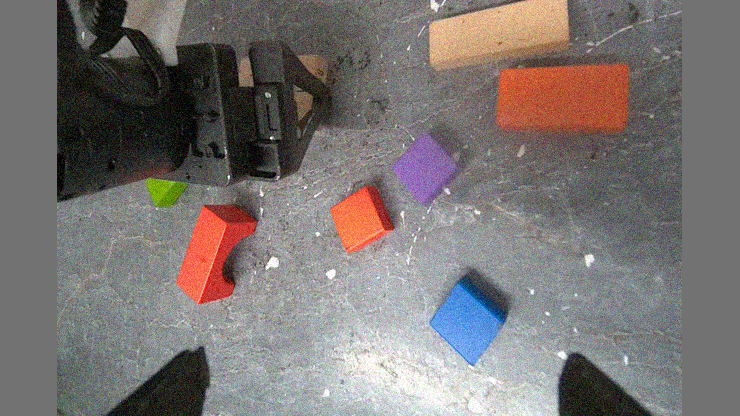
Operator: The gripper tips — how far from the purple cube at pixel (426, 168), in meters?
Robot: 0.129 meters
